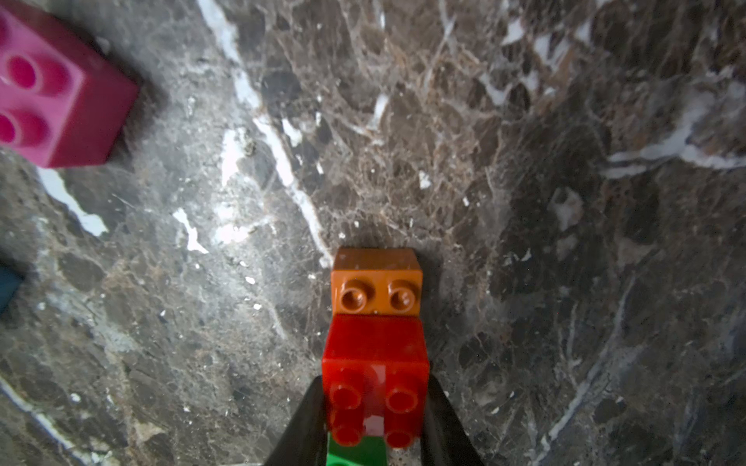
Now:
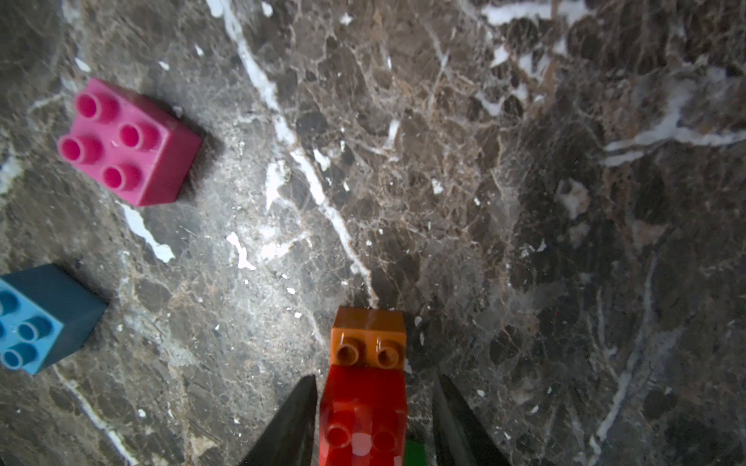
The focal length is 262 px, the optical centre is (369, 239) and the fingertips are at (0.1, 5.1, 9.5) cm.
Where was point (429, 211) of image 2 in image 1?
[412, 206]
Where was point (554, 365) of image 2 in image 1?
[520, 372]
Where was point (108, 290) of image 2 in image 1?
[22, 262]
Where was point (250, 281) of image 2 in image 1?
[201, 266]
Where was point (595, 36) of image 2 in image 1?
[623, 24]
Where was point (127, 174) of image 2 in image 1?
[24, 124]
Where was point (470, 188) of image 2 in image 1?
[460, 186]
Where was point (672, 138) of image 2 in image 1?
[677, 155]
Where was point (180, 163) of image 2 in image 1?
[109, 116]
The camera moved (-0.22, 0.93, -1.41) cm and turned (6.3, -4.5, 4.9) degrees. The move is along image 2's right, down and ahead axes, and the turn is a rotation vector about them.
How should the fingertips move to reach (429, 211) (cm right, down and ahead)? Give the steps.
Match in image 1: (412, 206)
Lens distortion: small
Corrected for the turn = (412, 206) rotated by (-6.3, 4.5, -4.9) degrees = (431, 230)
Disparity in y = 230 - 211 = 19 px
Pixels from centre = 230 - 239 = -9 px
Depth = (focal length · move down - pixels from centre · move ahead) / disparity = (262 · 0.93 - (-9) · (-1.41)) / 19 = (243.66 - 12.69) / 19 = 230.97 / 19 = 12.2 cm
Right of the camera = (x - centre x) · depth / focal length = (429 - 369) · 12.2 / 262 = 2.8 cm
Down from the camera = (y - centre y) · depth / focal length = (211 - 239) · 12.2 / 262 = -1.3 cm
Offset = (right, down, depth) - fingertips = (2.8, -1.3, 12.2) - (0.1, 5.1, 9.5) = (2.7, -6.4, 2.7) cm
Between the fingers? no
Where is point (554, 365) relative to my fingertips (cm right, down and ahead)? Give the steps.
Match in image 1: (520, 372)
Lens distortion: small
Corrected for the turn = (520, 372) rotated by (-6.3, 4.5, -4.9) degrees = (574, 403)
Disparity in y = 403 - 365 = 38 px
Pixels from centre = 403 - 239 = 164 px
Depth = (focal length · move down - pixels from centre · move ahead) / disparity = (262 · 0.93 - 164 · (-1.41)) / 38 = (243.66 - (-231.24)) / 38 = 474.9 / 38 = 12.5 cm
Right of the camera ≈ 8.9 cm
Down from the camera ≈ 5.6 cm
Offset = (right, down, depth) - fingertips = (8.9, 5.6, 12.5) - (0.1, 5.1, 9.5) = (8.8, 0.5, 3.0) cm
Between the fingers? no
